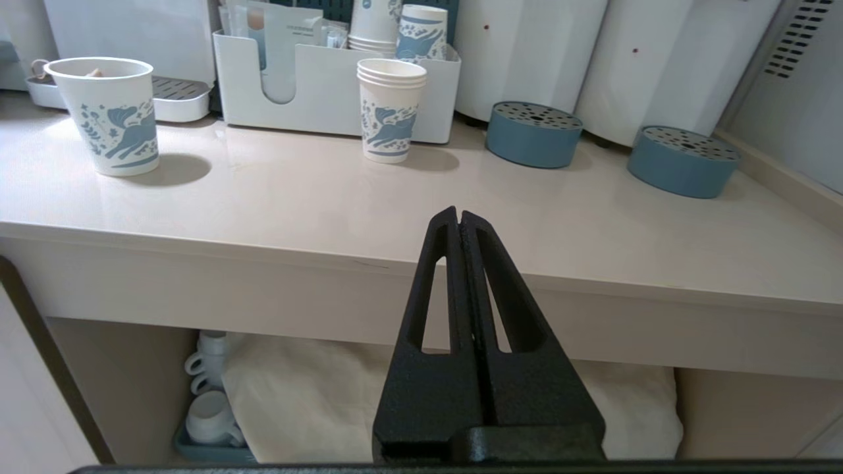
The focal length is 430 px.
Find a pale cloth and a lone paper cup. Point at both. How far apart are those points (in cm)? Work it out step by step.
Pale cloth: at (316, 395), depth ≈ 62.0 cm
Lone paper cup: at (109, 116), depth ≈ 35.9 cm
Offset in the image plane ≈ 34.7 cm
Depth offset = 62.0 − 35.9 = 26.1 cm
Total distance = √(offset in the image plane² + depth offset²) = √(34.7² + 26.1²) = 43.4 cm
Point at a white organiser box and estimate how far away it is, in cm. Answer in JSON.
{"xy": [316, 92], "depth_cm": 50.6}
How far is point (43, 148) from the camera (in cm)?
41.9
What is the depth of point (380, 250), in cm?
34.7
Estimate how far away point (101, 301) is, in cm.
37.2
